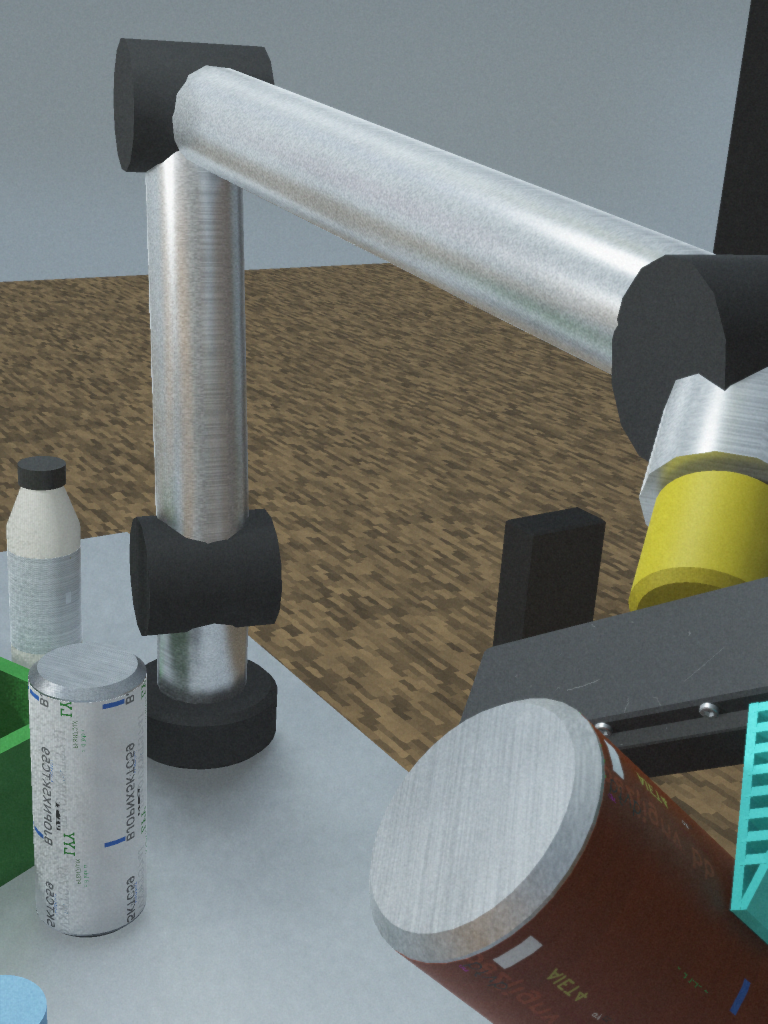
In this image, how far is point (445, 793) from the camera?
0.300 m

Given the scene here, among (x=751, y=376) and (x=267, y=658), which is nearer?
(x=751, y=376)

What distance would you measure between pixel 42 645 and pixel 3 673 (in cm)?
14.7

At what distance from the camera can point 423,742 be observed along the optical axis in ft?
6.759

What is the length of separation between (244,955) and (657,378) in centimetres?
35.2

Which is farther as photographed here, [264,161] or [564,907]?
[264,161]

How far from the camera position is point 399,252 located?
0.554 m

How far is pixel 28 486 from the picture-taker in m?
0.827

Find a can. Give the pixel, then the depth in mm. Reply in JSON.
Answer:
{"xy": [89, 787], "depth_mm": 591}

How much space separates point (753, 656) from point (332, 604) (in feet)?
7.233

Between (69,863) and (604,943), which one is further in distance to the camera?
(69,863)

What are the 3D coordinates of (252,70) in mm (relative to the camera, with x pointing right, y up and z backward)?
(-70, 236, -701)

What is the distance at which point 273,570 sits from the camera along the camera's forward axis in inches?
29.47

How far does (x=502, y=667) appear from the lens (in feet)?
1.328

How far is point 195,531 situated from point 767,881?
493 millimetres

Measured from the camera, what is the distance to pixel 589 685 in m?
0.370

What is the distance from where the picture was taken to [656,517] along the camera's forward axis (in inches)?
15.29

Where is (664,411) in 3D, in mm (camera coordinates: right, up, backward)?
(91, 33, -426)
